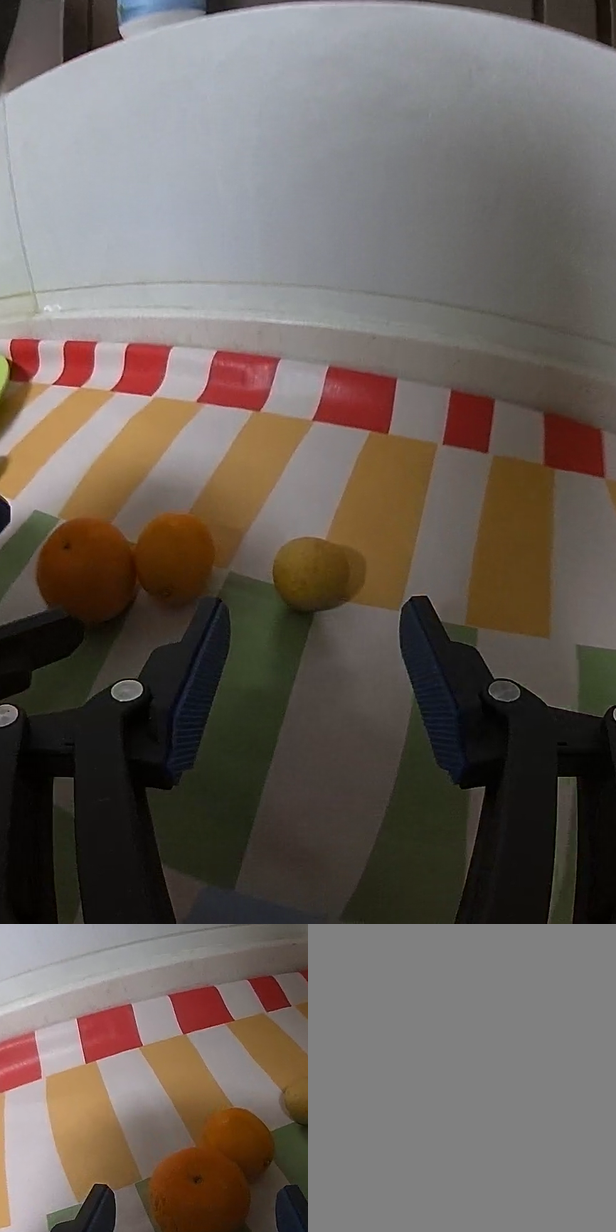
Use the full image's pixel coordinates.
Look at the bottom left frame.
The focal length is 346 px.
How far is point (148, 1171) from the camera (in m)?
0.17
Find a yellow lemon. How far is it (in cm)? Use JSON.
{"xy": [306, 1099], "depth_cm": 17.9}
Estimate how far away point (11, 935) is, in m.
0.20
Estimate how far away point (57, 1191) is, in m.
0.16
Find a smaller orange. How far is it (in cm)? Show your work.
Position in the image: (240, 1141)
Endpoints: (210, 1115), (271, 1162)
Apparent size = √((271 - 210)² + (1162 - 1115)²) = 77 px
Actual size ≈ 3.6 cm
Depth = focal length × actual size / apparent size = 346 × 3.6 / 77 = 16.2 cm
